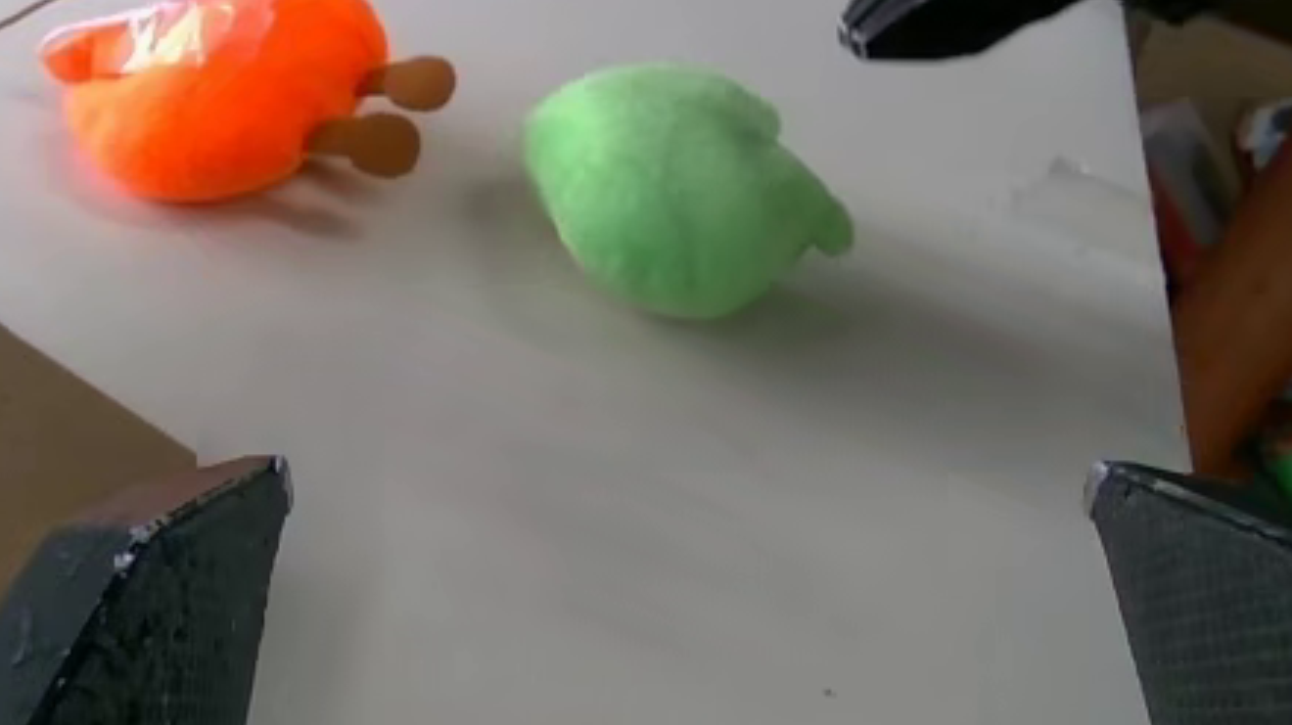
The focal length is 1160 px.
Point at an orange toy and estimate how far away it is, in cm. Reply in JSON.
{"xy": [204, 95], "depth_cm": 30.9}
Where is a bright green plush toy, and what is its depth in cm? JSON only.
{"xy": [679, 203], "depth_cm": 30.8}
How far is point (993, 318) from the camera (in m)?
0.38
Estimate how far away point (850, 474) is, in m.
0.31
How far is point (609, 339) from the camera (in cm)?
32.8
